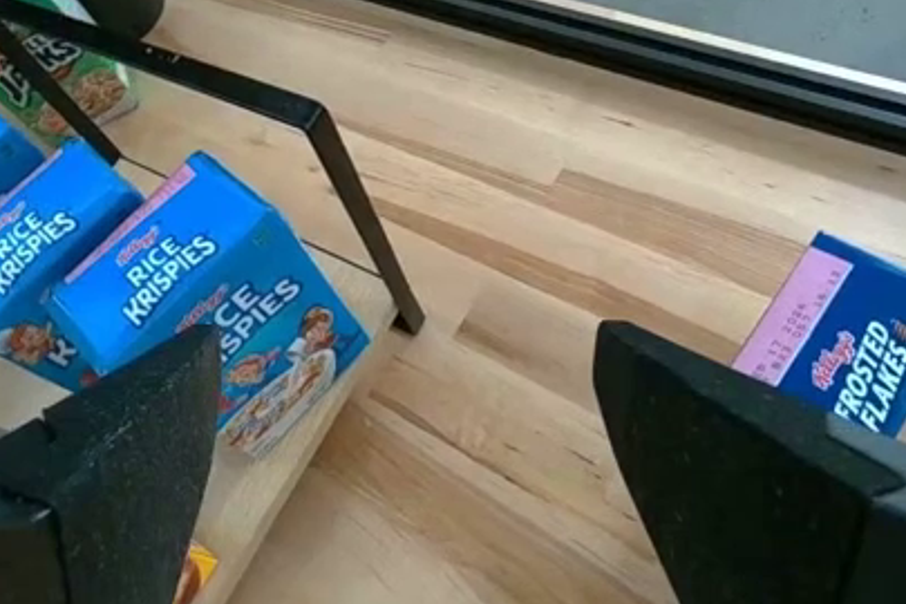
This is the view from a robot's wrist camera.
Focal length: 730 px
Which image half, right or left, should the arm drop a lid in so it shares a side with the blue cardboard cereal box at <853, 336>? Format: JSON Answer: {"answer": "right"}
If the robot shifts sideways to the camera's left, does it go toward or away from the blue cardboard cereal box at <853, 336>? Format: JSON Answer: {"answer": "away from"}
